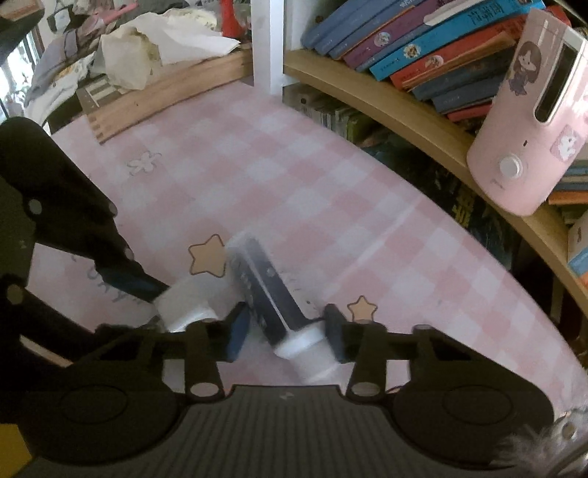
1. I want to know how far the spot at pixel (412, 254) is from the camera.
The camera is separated from the spot at pixel (412, 254) by 7.7 in.
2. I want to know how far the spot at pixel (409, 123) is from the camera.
The camera is separated from the spot at pixel (409, 123) by 9.2 in.
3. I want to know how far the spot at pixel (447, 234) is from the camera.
The camera is separated from the spot at pixel (447, 234) by 8.2 in.
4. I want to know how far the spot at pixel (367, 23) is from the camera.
The camera is separated from the spot at pixel (367, 23) by 9.4 in.
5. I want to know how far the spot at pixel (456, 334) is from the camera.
The camera is separated from the spot at pixel (456, 334) by 6.3 in.
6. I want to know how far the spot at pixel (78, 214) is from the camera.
The camera is separated from the spot at pixel (78, 214) by 4.0 in.
